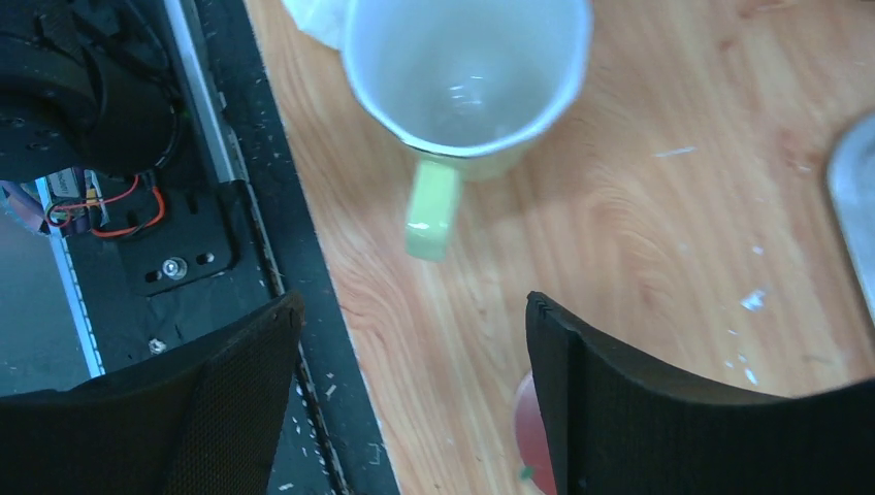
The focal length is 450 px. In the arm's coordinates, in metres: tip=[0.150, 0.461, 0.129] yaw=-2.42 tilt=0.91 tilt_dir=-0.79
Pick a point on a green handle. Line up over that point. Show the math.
Green handle: at (435, 196)
Where the gripper would land: (438, 285)
Error right in the image: about 0.005 m
Error up in the image: about 0.038 m
Image right, in the arm's axes = (cos(yaw), sin(yaw)) = (cos(-2.42), sin(-2.42)) = (-0.751, -0.661)
Image up, in the arm's axes = (-sin(yaw), cos(yaw)) = (0.661, -0.751)
Move = error right * image right + error up * image up = 0.005 * (-0.751, -0.661) + 0.038 * (0.661, -0.751) = (0.021, -0.032) m
Target = tip + move = (0.150, 0.461) + (0.021, -0.032) = (0.171, 0.429) m
Length of the move = sqrt(0.021^2 + (-0.032)^2) = 0.038 m
Lined up before the move (within 0.02 m)? 0.038 >= 0.02, so no
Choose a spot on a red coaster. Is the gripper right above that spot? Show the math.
Red coaster: at (529, 433)
Where the gripper would land: (438, 285)
Error right in the image: about 0.053 m
Error up in the image: about -0.085 m
Image right, in the arm's axes = (cos(yaw), sin(yaw)) = (cos(-2.42), sin(-2.42)) = (-0.751, -0.661)
Image up, in the arm's axes = (-sin(yaw), cos(yaw)) = (0.661, -0.751)
Move = error right * image right + error up * image up = 0.053 * (-0.751, -0.661) + (-0.085) * (0.661, -0.751) = (-0.096, 0.029) m
Target = tip + move = (0.150, 0.461) + (-0.096, 0.029) = (0.054, 0.490) m
Length of the move = sqrt((-0.096)^2 + 0.029^2) = 0.100 m
Lined up (within 0.02 m)? 0.100 >= 0.02, so no
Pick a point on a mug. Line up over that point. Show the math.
Mug: at (465, 67)
Where the gripper would land: (438, 285)
Error right in the image: about 0.016 m
Error up in the image: about 0.121 m
Image right, in the arm's axes = (cos(yaw), sin(yaw)) = (cos(-2.42), sin(-2.42)) = (-0.751, -0.661)
Image up, in the arm's axes = (-sin(yaw), cos(yaw)) = (0.661, -0.751)
Move = error right * image right + error up * image up = 0.016 * (-0.751, -0.661) + 0.121 * (0.661, -0.751) = (0.068, -0.101) m
Target = tip + move = (0.150, 0.461) + (0.068, -0.101) = (0.218, 0.360) m
Length of the move = sqrt(0.068^2 + (-0.101)^2) = 0.122 m
Lined up before the move (within 0.02 m)? 0.122 >= 0.02, so no
